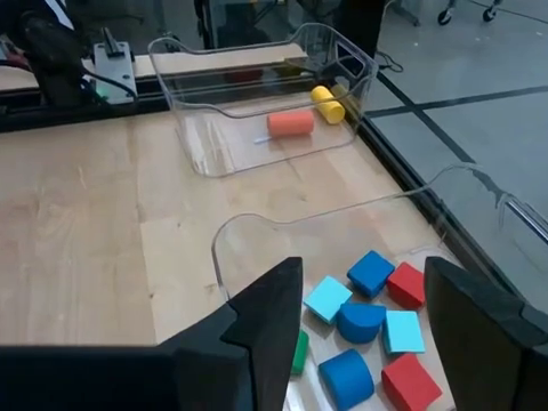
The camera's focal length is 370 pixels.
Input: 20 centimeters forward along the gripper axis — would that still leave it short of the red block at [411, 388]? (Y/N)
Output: N
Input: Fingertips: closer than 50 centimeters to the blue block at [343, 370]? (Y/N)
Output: Y
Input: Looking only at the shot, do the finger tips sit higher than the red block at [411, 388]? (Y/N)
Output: Y
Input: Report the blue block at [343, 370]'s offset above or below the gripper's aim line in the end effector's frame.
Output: 15.8 centimeters down
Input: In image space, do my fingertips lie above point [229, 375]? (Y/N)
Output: Y
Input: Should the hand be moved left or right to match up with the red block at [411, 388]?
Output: Right
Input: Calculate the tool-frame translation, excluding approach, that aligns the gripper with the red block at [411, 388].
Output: 5.1 centimeters right, 16.6 centimeters down
